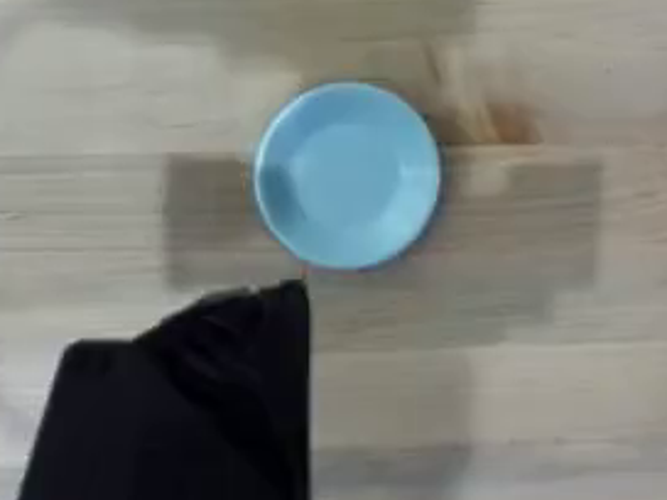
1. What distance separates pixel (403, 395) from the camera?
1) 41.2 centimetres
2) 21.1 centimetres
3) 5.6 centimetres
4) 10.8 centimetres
1
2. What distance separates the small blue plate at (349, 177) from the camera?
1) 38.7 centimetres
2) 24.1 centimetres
1
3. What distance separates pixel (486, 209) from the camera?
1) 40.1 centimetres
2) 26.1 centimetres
1
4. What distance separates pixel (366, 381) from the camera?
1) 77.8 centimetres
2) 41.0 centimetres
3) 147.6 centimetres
2
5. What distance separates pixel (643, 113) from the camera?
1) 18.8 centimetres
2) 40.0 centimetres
2
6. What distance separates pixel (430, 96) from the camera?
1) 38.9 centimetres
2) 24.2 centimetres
1
